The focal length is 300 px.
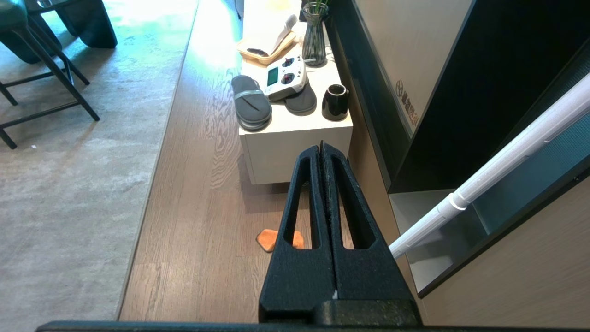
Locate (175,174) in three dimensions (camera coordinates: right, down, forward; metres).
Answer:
(-0.549, 0.038, 1.366)

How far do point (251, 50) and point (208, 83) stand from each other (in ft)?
2.292

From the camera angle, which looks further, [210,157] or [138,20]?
[138,20]

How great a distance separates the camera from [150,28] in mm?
2167

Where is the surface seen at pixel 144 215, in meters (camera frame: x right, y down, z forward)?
(-0.631, 0.210, 1.236)

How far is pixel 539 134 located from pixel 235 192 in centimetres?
108.2

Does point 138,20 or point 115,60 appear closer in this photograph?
point 115,60

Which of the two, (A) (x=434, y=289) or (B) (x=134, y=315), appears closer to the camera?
(A) (x=434, y=289)

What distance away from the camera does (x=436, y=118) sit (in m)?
0.619

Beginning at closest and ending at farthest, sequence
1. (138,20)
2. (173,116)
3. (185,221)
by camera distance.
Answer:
(185,221) → (173,116) → (138,20)

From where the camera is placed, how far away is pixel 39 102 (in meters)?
1.686

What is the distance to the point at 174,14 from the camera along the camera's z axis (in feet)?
7.549

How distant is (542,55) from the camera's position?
0.533 metres

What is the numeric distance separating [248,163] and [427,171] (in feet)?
1.995

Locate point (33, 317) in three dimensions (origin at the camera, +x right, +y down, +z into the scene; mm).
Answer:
(-901, 525, 1008)

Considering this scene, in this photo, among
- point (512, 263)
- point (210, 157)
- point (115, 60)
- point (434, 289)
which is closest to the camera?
point (512, 263)

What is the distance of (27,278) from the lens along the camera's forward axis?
3.555ft

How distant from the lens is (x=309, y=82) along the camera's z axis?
3.647ft

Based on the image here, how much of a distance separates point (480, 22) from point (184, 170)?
49.19 inches

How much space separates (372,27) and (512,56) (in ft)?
1.437

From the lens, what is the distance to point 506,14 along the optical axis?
0.456 meters

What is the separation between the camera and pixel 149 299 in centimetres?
103.8

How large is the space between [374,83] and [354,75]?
23.0 cm
